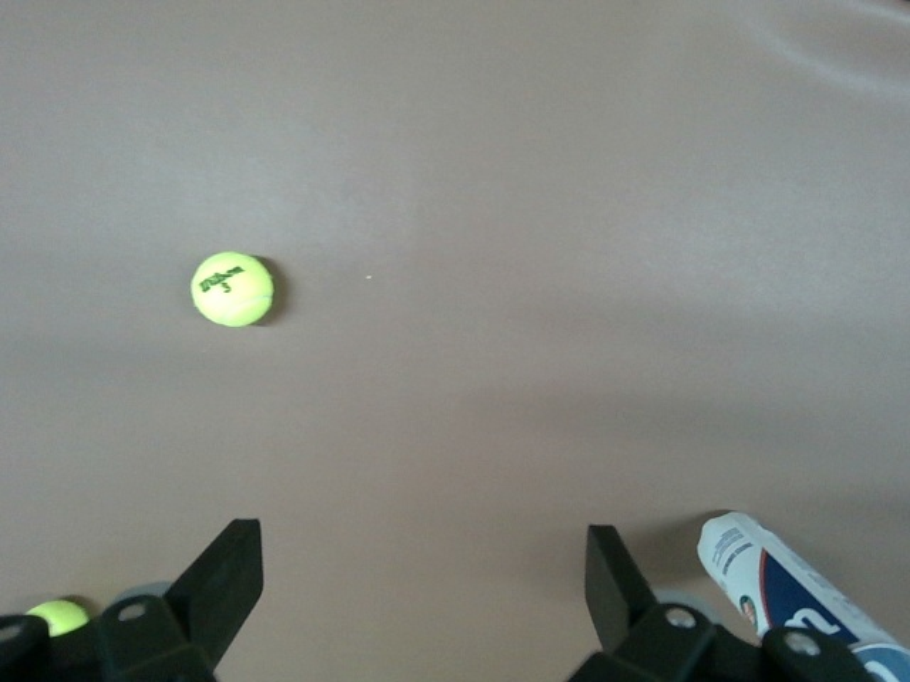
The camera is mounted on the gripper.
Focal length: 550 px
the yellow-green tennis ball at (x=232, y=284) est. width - 0.07 metres
